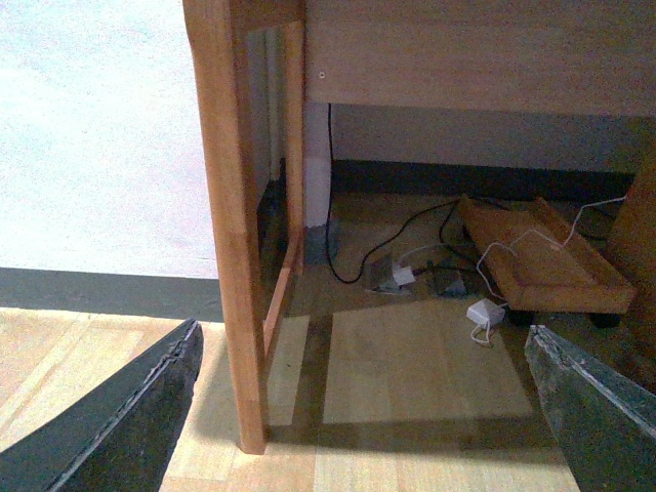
Input: Point to a white adapter, then give the depth in cm. If something is missing from the image, reply 'absent'.
Output: (484, 313), 90.2 cm
Input: The spot at (308, 358) is how far from the camera?
Output: That's 79.6 cm.
Input: What's the camera's distance to the spot at (187, 449)?
Output: 62.9 cm or so.
